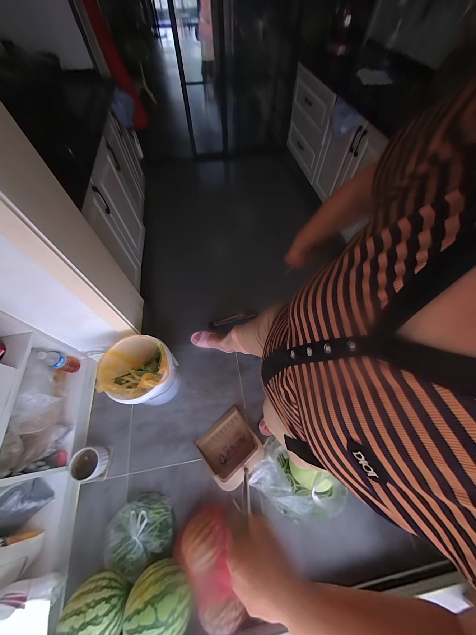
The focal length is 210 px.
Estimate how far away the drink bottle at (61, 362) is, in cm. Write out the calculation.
Opposite edges: (37, 354), (80, 367)
Actual size: about 21.2 cm
Size in pixels = sqrt((80 - 37)^2 + (367 - 354)^2) = 45 px
Distance from the camera = focal length * actual size / size in pixels = 210 * 21.2 / 45 = 98.9 cm
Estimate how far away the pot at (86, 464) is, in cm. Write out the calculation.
Opposite edges: (69, 464), (109, 464)
Actual size: about 17.6 cm
Size in pixels = 109 - 69 = 40 px
Distance from the camera = focal length * actual size / size in pixels = 210 * 17.6 / 40 = 92.4 cm
